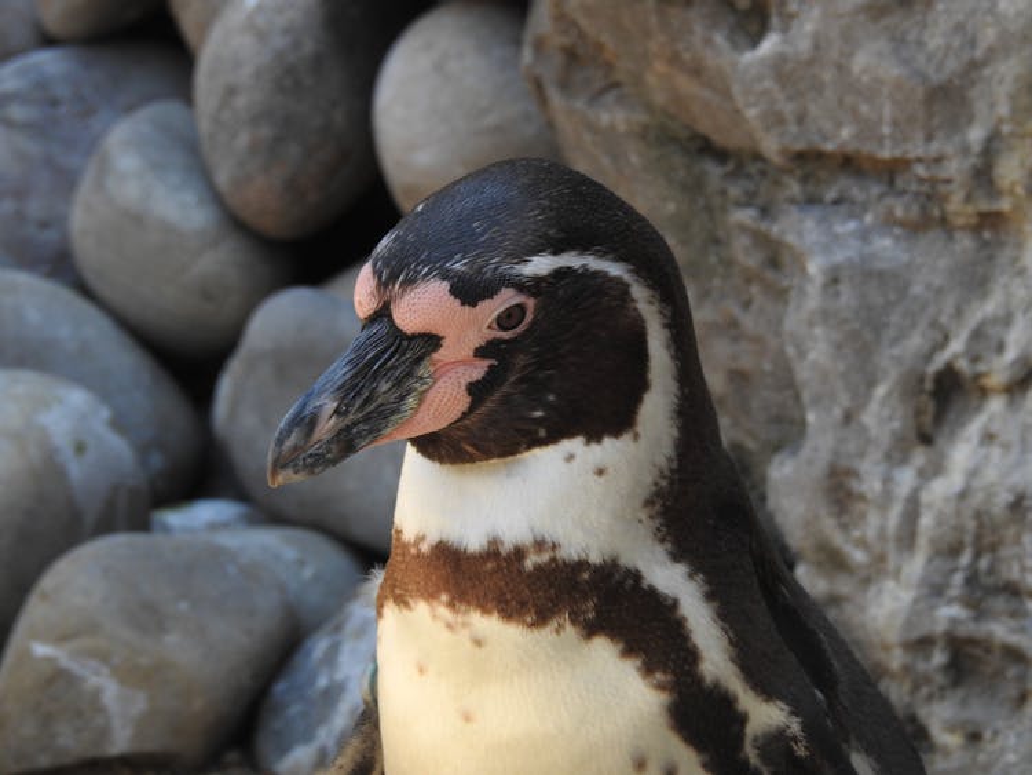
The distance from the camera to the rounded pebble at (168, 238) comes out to 0.868 meters.
